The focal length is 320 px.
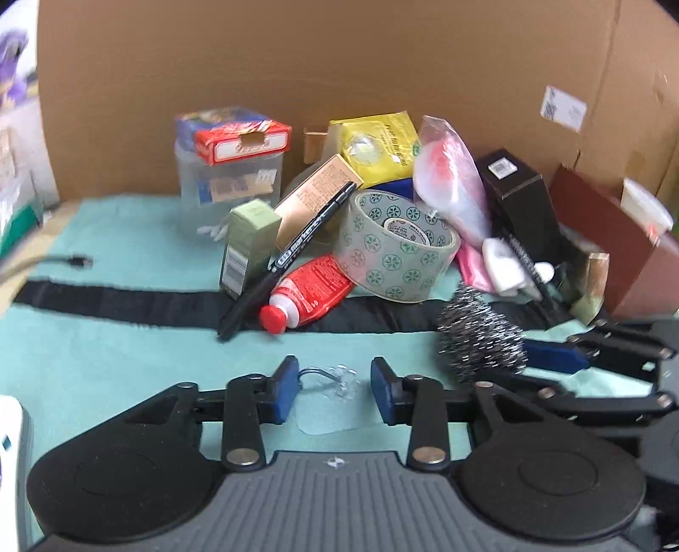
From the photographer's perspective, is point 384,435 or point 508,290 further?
point 508,290

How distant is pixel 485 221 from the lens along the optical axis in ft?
0.880

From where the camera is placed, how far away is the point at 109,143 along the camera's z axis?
245 mm

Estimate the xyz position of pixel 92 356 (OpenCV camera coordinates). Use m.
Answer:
(-0.149, 0.042, 0.147)

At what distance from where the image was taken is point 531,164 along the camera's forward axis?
32.2cm

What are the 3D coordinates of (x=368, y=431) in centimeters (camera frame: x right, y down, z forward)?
(1.7, 7.4, 15.0)

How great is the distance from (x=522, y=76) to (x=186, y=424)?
1.316 feet

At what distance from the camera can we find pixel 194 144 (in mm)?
188

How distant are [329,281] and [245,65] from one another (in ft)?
0.696

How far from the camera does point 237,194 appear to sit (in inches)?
9.17

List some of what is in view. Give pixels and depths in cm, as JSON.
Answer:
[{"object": "teal cloth", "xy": [106, 361], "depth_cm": 14.9}]

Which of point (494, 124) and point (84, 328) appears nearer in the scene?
point (84, 328)

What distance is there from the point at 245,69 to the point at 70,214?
0.808 ft

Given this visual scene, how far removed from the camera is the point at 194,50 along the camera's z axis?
0.673 feet

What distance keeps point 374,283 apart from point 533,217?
16.2 cm

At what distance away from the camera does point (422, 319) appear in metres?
0.217

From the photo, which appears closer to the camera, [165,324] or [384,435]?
[384,435]

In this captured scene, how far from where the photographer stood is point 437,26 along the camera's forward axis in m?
0.211
